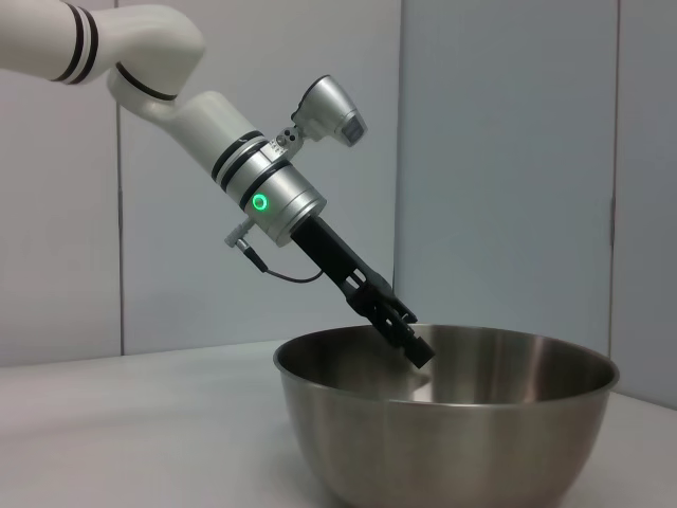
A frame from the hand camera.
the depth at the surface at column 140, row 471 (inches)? 18 inches
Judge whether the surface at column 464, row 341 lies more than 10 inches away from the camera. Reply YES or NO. YES
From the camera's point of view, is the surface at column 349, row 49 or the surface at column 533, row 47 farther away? The surface at column 349, row 49
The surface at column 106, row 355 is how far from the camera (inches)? 32 inches
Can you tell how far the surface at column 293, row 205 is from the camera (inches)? 20 inches
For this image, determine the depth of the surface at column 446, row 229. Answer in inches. 36 inches
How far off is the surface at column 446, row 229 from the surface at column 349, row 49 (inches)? 12 inches
